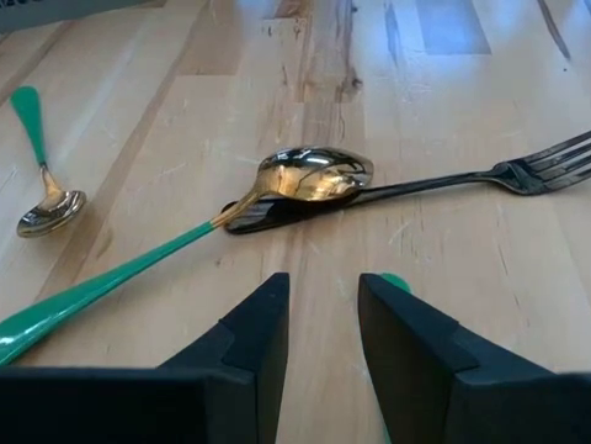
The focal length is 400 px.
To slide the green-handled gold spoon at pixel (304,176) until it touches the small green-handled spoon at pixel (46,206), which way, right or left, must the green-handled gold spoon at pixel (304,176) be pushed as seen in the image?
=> Left
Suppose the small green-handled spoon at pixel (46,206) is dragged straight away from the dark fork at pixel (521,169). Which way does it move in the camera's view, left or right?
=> Left
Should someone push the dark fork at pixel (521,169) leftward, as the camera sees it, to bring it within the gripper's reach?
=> Yes
